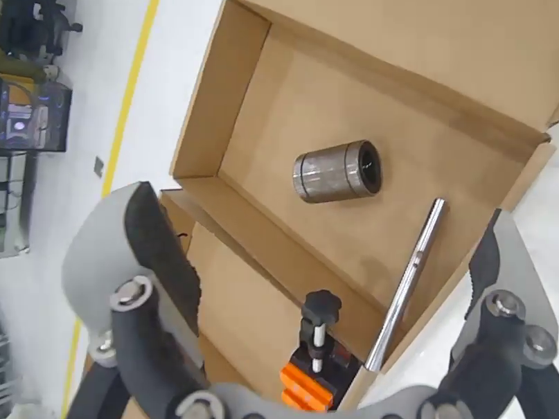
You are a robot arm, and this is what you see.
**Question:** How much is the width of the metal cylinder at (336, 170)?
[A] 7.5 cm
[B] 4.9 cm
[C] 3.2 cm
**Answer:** B

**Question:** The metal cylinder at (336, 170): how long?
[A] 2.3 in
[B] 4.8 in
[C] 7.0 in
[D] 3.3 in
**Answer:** D

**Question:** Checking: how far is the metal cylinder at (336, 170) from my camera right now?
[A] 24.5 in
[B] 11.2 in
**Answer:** B

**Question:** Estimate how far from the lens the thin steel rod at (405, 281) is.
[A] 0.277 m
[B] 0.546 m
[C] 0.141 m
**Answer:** A

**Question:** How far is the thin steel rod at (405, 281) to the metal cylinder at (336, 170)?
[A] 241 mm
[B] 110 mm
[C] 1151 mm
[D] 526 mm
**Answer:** B

